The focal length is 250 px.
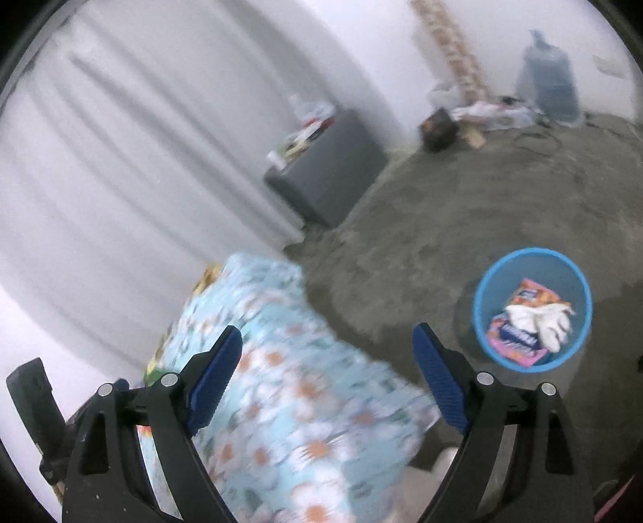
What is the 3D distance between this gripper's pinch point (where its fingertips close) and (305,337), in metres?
0.205

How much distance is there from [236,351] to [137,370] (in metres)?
1.571

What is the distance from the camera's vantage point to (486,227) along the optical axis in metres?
0.694

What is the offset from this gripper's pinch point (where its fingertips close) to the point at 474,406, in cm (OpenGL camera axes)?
(4.5, -0.8, 7.1)

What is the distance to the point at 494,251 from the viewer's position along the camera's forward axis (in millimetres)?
636

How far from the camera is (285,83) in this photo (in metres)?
1.149

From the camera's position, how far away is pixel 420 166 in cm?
109.6

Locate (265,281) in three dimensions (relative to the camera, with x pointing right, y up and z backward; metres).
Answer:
(-0.121, -0.032, -0.466)

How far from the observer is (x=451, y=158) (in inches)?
38.48

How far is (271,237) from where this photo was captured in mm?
1327

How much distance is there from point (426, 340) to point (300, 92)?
1.554m

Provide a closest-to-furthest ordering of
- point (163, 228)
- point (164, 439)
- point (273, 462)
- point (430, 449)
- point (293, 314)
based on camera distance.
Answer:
point (164, 439)
point (273, 462)
point (293, 314)
point (430, 449)
point (163, 228)

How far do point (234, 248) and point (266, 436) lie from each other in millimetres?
1135

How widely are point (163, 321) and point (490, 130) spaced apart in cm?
195.0

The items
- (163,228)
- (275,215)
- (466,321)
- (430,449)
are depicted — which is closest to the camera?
(430,449)

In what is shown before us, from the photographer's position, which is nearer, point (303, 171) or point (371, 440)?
point (371, 440)

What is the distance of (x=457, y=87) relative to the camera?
97.9 cm

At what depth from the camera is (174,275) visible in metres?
1.079

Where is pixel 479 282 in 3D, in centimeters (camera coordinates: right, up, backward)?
(43.9, -5.1, -62.5)

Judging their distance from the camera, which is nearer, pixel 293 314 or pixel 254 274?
pixel 293 314

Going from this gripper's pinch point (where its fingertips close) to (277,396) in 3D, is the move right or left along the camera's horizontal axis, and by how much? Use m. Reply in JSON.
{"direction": "left", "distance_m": 0.053}

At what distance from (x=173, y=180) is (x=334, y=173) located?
0.789 meters

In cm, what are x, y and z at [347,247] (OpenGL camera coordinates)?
(8.3, 7.8, -110.8)

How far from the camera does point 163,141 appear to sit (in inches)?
34.11

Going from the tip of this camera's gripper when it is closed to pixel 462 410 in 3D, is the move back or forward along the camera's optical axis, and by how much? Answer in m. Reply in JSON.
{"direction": "back", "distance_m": 0.071}

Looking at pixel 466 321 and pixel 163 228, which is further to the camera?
pixel 163 228

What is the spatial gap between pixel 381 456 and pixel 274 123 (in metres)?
1.458
